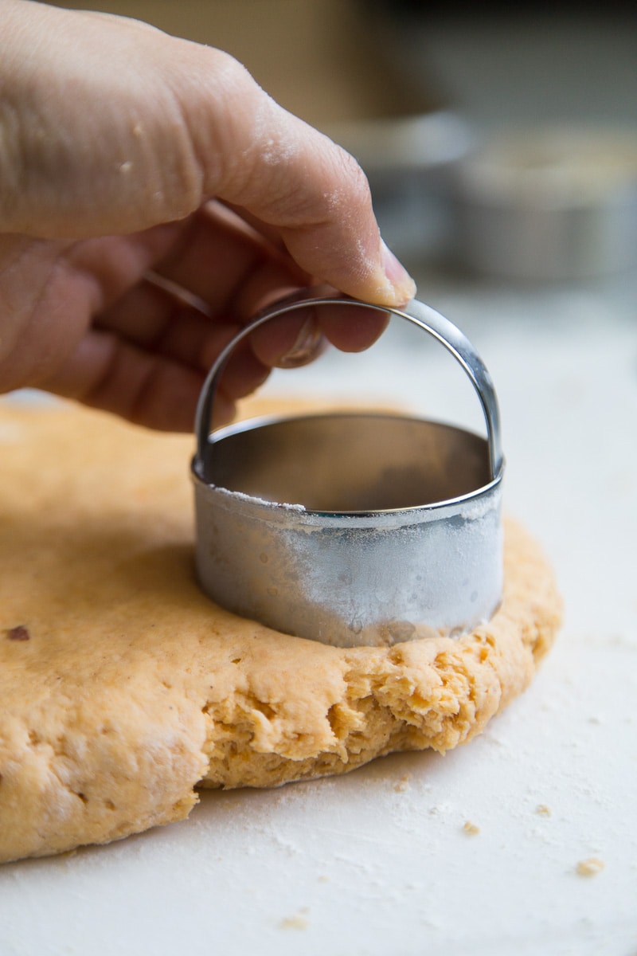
what depth is the metal biscuit cutter at x=353, y=511 at
I need it in m. Tell me briefly.
0.289 m or so.
Is the distance from the camera to the spot at x=248, y=248 greater than the distance to the spot at x=227, y=595?
Yes
Estimate the distance between the camera and the cutter's curved handle at x=408, y=315. I need it in m. Tell me briefly.
The cutter's curved handle at x=408, y=315 sits about 0.301 m away.
Distance of the spot at x=445, y=603 from the lens (m)? Tell me briefly.
Around 0.296 m.
For the log: distance between the metal biscuit cutter at x=353, y=511 and the spot at x=445, y=603 (m)? Tell me briefly.
The distance is about 0.028 m.
Need depth of the spot at x=341, y=331 from the camera. I need it in m. Tell me briefly.
Roughly 0.326 m.
